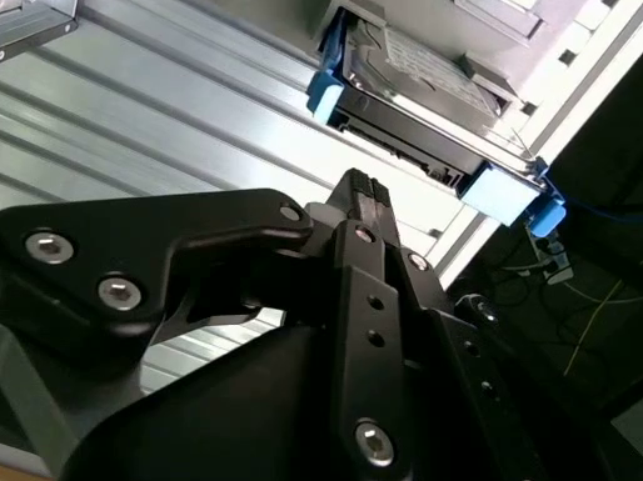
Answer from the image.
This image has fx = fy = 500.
> What is the Euclidean distance between the blue plastic bracket at (498, 194) and the disk at (413, 78)?
roughly 6.6 centimetres
> which is deeper pixel (636, 218) or the disk at (413, 78)
pixel (636, 218)
> Say the depth of pixel (103, 277).
roughly 7.3 centimetres
> How far away from the viewer does the blue plastic bracket at (498, 194) sit?
roughly 20.5 centimetres
> Is pixel (93, 422) nearer than 3 centimetres to the camera or not? (Y/N)
N
> how far apart pixel (602, 369) and pixel (636, 218)
roughly 57.1 centimetres
> From where this photo was taken, how far away is pixel (75, 329)?
roughly 6.8 centimetres
> For this image, determine the depth of pixel (602, 369).
roughly 157.2 centimetres
